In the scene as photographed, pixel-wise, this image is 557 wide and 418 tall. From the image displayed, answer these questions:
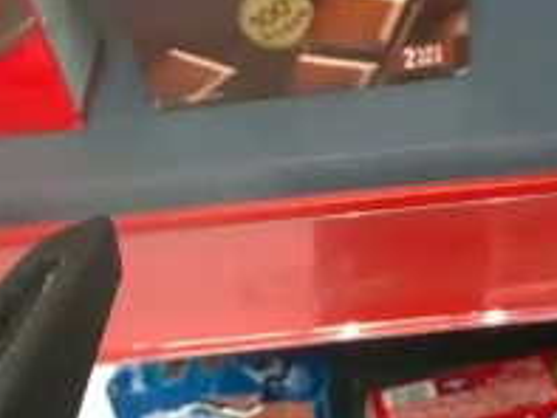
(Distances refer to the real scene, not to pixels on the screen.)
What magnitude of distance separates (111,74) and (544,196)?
0.13 m

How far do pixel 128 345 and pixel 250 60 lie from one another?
8.0 cm

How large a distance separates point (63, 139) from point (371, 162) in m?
0.08

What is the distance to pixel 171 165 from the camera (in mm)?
243

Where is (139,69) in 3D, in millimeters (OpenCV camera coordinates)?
(-34, -35, 250)

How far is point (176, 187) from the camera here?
0.786ft

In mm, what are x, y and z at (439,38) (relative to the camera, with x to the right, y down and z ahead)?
(42, -44, 242)

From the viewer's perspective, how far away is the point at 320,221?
0.23m

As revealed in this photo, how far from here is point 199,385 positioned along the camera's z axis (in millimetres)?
555

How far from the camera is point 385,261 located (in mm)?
231

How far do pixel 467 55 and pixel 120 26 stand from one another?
0.11 metres

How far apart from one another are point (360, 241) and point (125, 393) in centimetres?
36.1

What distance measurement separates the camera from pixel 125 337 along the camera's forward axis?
0.794 feet

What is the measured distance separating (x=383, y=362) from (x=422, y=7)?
372 mm

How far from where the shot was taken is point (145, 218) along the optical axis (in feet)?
0.78

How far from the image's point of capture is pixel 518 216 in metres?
0.23

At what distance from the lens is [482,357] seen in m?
0.56

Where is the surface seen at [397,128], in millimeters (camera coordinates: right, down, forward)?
(31, -21, 240)
